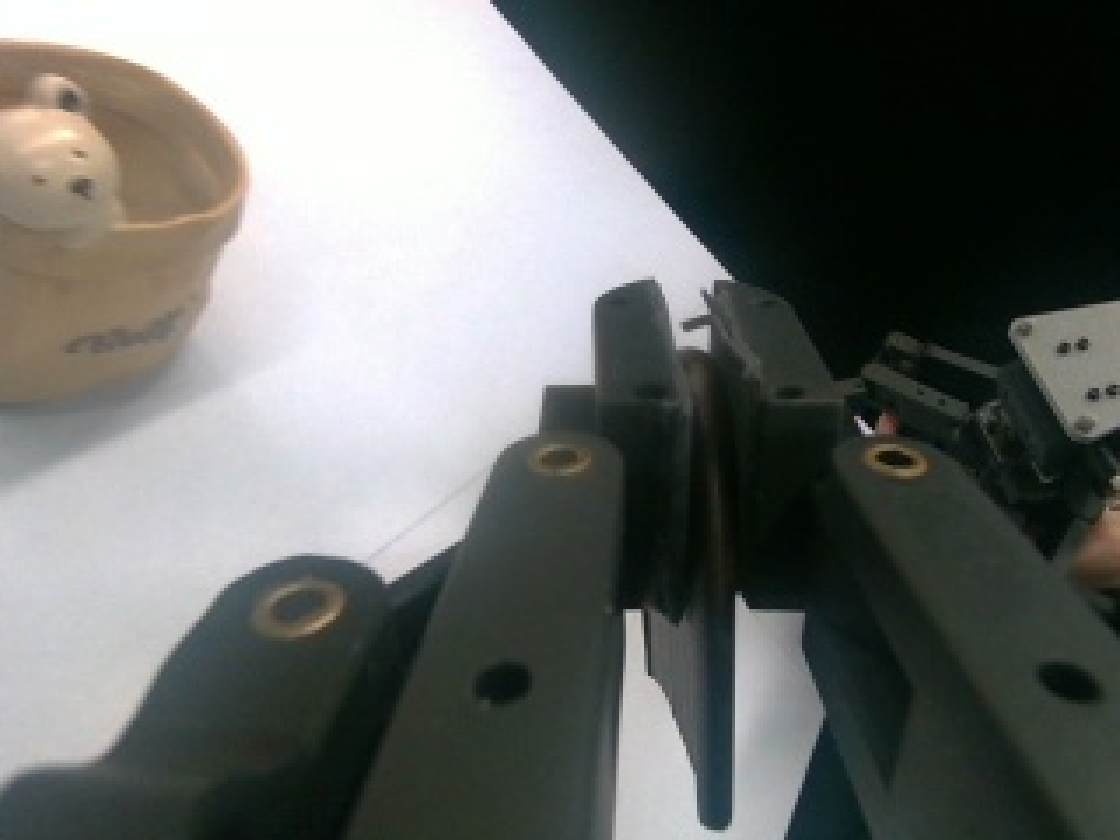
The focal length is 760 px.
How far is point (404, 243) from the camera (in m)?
0.374
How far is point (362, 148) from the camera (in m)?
0.393
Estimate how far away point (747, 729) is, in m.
0.341
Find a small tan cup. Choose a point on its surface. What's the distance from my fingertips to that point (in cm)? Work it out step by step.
Where the fingertips would meet: pixel (667, 387), depth ≈ 10.8 cm
Small tan cup: pixel (33, 320), depth ≈ 19.9 cm
Ahead = object depth − fingertip depth = 19.9 − 10.8 = 9.1 cm
Right of the fingertips ≈ -16.4 cm
Down from the fingertips ≈ -2.2 cm
Straight-line distance = √(ahead² + right² + down²) = √(9.1² + (-16.4)² + (-2.2)²) = 18.9 cm
